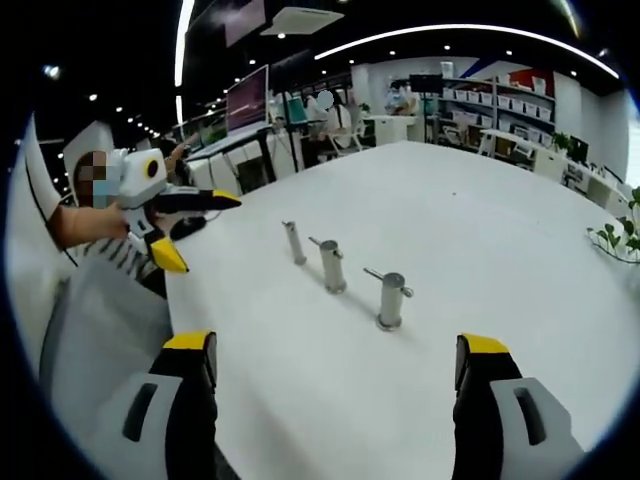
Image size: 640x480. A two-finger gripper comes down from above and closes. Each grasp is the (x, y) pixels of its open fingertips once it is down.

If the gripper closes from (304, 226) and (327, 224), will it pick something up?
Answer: No

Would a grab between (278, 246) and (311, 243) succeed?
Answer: Yes

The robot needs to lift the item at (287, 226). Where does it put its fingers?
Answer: [[282, 244], [307, 241]]

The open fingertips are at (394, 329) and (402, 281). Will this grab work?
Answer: Yes

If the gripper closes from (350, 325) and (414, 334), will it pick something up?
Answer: No

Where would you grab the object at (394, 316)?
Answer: [[362, 310], [422, 298]]

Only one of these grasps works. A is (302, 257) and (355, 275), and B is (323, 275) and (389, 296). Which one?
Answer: A

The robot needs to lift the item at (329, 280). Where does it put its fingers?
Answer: [[308, 272], [349, 255]]

